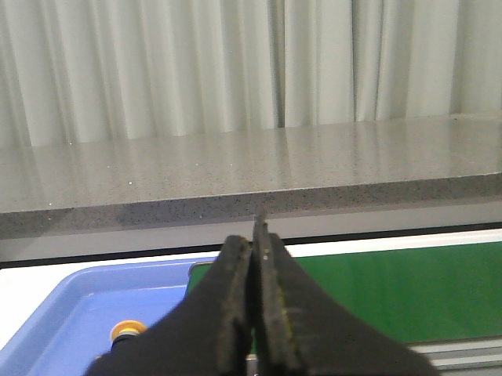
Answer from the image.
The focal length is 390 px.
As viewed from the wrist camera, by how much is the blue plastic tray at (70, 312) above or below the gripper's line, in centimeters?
Down by 25.6 centimetres.
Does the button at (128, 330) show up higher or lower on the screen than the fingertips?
Lower.
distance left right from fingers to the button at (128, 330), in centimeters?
Left by 11.9 centimetres.
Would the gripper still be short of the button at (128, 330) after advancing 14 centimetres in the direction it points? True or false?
True.
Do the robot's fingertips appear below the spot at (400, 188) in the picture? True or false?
True.
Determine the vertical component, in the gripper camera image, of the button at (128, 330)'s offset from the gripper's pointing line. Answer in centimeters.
Down by 21.1 centimetres.
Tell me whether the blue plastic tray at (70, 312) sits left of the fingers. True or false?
True.
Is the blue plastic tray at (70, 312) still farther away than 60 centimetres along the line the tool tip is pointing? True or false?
False.
